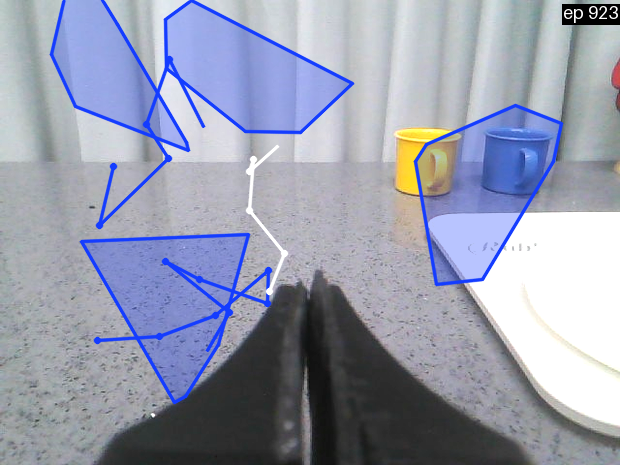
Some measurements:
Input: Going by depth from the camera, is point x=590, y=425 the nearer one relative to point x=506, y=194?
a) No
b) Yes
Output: b
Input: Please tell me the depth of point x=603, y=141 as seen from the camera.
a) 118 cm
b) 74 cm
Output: b
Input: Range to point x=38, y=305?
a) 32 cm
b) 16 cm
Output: a
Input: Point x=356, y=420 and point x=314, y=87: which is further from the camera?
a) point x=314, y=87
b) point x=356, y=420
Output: a
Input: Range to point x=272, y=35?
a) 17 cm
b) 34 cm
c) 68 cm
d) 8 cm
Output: c
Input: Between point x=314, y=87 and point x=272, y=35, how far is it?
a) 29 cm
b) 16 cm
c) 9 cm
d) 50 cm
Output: c
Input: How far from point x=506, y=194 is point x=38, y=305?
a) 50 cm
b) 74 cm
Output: a
